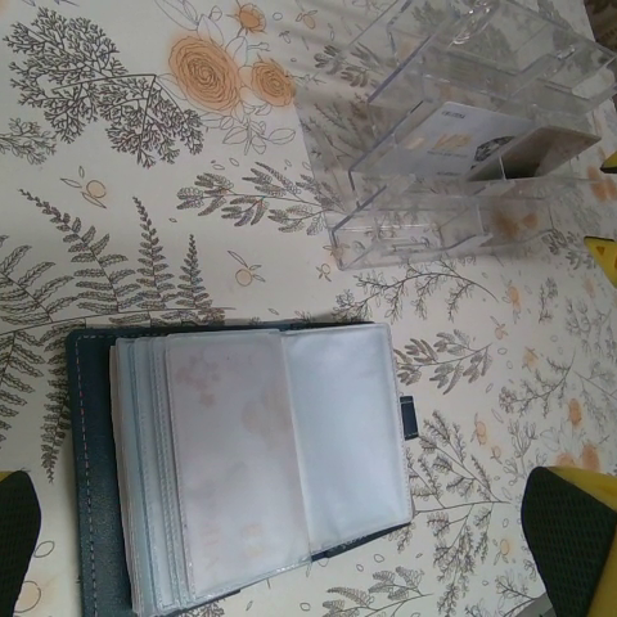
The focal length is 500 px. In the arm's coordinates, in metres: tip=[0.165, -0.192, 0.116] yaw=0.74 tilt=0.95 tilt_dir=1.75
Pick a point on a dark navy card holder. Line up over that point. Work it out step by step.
Dark navy card holder: pixel (239, 477)
Where the gripper would land: (105, 482)
Gap right in the picture ≈ 0.049 m
Gap up in the picture ≈ 0.000 m
Picture right, in the arm's axes = (cos(yaw), sin(yaw)) = (cos(0.74), sin(0.74)) = (0.738, 0.674)
Picture up, in the arm's axes = (-sin(yaw), cos(yaw)) = (-0.674, 0.738)
Move = gap right × picture right + gap up × picture up = 0.049 × (0.738, 0.674) + 0.000 × (-0.674, 0.738) = (0.036, 0.033) m
Target = tip + move = (0.165, -0.192) + (0.036, 0.033) = (0.201, -0.159) m
Length of the move = √(0.036² + 0.033²) = 0.049 m
Lined up before the move (within 0.02 m)? 0.049 ≥ 0.02, so no
